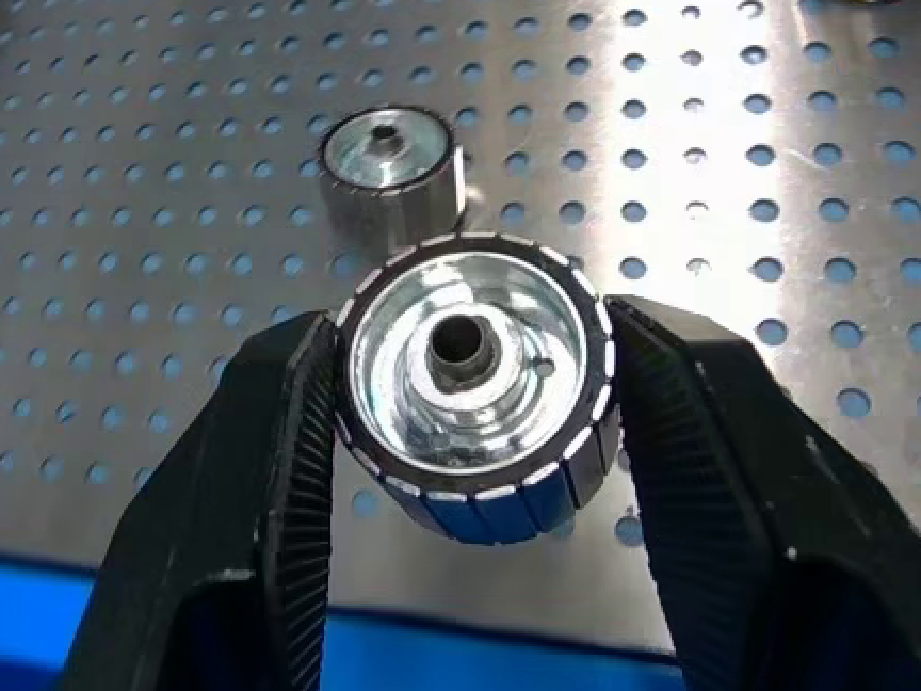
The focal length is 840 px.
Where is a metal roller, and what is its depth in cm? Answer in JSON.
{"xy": [476, 402], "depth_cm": 9.8}
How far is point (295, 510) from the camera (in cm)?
7.4
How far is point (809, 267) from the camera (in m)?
0.195
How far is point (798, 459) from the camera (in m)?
0.069
